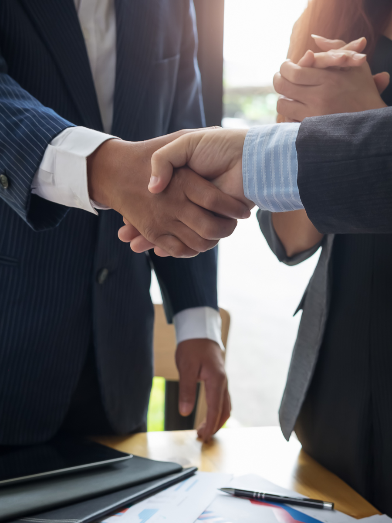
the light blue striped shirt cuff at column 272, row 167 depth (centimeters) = 65.1
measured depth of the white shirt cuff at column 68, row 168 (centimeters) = 68.0
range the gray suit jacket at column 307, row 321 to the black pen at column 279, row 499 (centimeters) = 23.8
